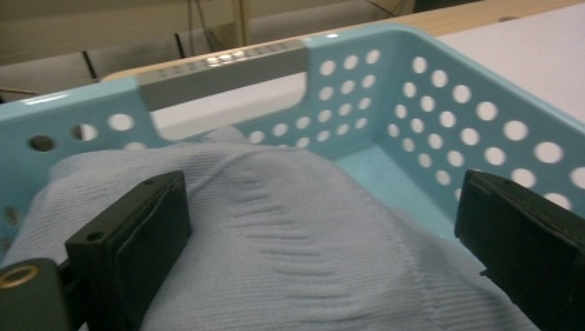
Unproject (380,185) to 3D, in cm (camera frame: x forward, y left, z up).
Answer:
(19.4, -5.6, -1.3)

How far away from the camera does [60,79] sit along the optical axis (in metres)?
1.386

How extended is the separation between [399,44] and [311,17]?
1967 millimetres

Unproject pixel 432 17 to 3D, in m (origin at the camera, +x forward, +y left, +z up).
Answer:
(0.434, -0.204, 0.217)

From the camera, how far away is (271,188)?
0.319ft

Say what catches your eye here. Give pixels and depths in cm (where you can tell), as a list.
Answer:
- basket wall (449, 117): 15.7 cm
- cloth (290, 242)

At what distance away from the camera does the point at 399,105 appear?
186 millimetres

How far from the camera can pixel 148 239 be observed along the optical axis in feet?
0.229

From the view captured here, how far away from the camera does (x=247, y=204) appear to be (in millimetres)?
96

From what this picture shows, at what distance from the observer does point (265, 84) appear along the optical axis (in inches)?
10.76

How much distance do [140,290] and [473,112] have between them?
0.154 metres

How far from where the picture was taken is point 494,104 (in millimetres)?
134

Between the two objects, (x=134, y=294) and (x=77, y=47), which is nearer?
(x=134, y=294)

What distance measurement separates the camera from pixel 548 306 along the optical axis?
0.064 m

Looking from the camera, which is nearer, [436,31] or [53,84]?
[436,31]

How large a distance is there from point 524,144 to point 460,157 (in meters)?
0.033

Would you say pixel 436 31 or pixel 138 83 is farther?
pixel 436 31

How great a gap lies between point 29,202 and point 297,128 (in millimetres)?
130
